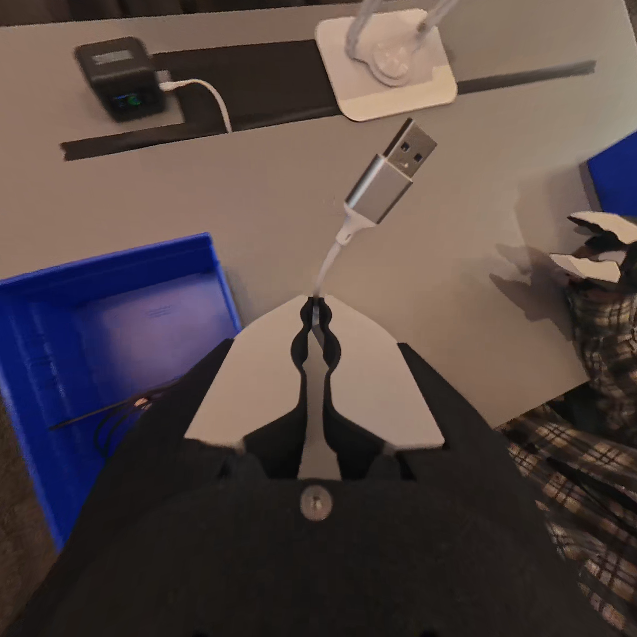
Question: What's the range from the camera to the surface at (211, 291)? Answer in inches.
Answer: about 14.7 in

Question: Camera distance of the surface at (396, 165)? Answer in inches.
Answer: about 3.5 in

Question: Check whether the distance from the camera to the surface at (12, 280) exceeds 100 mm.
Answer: yep

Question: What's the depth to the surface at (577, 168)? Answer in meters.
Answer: about 0.526 m

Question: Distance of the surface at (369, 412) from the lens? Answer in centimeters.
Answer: about 7.1 cm

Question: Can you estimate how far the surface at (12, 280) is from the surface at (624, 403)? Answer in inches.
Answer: about 35.2 in

